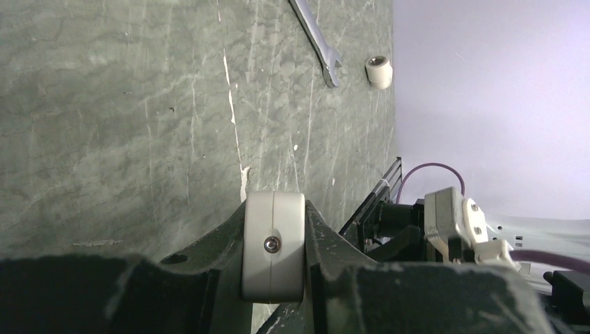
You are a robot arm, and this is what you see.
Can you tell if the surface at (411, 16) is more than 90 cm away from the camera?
no
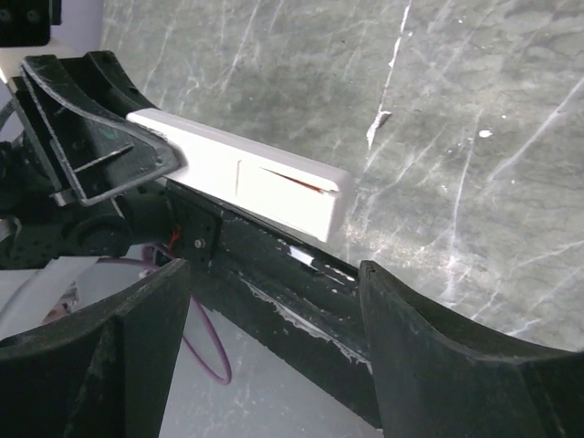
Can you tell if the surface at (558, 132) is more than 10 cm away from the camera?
yes
